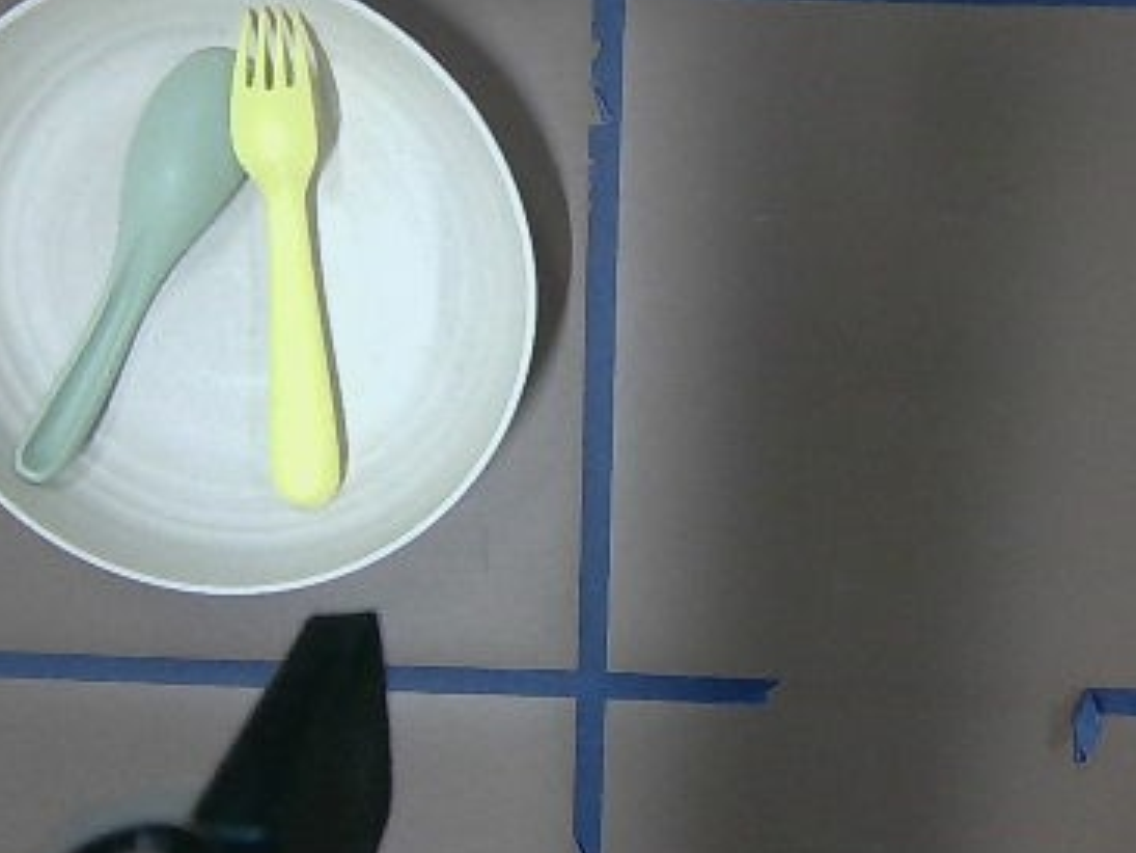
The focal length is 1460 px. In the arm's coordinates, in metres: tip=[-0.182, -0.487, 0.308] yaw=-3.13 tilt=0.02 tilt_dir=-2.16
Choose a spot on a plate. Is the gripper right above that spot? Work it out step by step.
Plate: pixel (7, 188)
Going straight down, the gripper lands at: (760, 228)
Offset right in the image ≈ -0.237 m
Offset up in the image ≈ 0.018 m
Image right, in the arm's axes = (cos(yaw), sin(yaw)) = (cos(-3.13), sin(-3.13)) = (-1.000, -0.012)
Image up, in the arm's axes = (-sin(yaw), cos(yaw)) = (0.012, -1.000)
Move = offset right × image right + offset up × image up = -0.237 × (-1.000, -0.012) + 0.018 × (0.012, -1.000) = (0.237, -0.015) m
Target = tip + move = (-0.182, -0.487) + (0.237, -0.015) = (0.055, -0.502) m
Length of the move = √(0.237² + (-0.015)²) = 0.237 m
Lined up (within 0.02 m)? 0.237 ≥ 0.02, so no
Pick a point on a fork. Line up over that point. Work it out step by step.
Fork: pixel (275, 122)
Going straight down, the gripper lands at: (760, 228)
Offset right in the image ≈ -0.146 m
Offset up in the image ≈ 0.038 m
Image right, in the arm's axes = (cos(yaw), sin(yaw)) = (cos(-3.13), sin(-3.13)) = (-1.000, -0.012)
Image up, in the arm's axes = (-sin(yaw), cos(yaw)) = (0.012, -1.000)
Move = offset right × image right + offset up × image up = -0.146 × (-1.000, -0.012) + 0.038 × (0.012, -1.000) = (0.146, -0.036) m
Target = tip + move = (-0.182, -0.487) + (0.146, -0.036) = (-0.036, -0.523) m
Length of the move = √(0.146² + (-0.036)²) = 0.150 m
Lined up to begin with (within 0.02 m)? 0.150 ≥ 0.02, so no
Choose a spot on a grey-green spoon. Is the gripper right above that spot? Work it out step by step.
Grey-green spoon: pixel (178, 179)
Going straight down, the gripper lands at: (760, 228)
Offset right in the image ≈ -0.178 m
Offset up in the image ≈ 0.021 m
Image right, in the arm's axes = (cos(yaw), sin(yaw)) = (cos(-3.13), sin(-3.13)) = (-1.000, -0.012)
Image up, in the arm's axes = (-sin(yaw), cos(yaw)) = (0.012, -1.000)
Move = offset right × image right + offset up × image up = -0.178 × (-1.000, -0.012) + 0.021 × (0.012, -1.000) = (0.178, -0.019) m
Target = tip + move = (-0.182, -0.487) + (0.178, -0.019) = (-0.004, -0.506) m
Length of the move = √(0.178² + (-0.019)²) = 0.179 m
Lined up (within 0.02 m)? 0.179 ≥ 0.02, so no
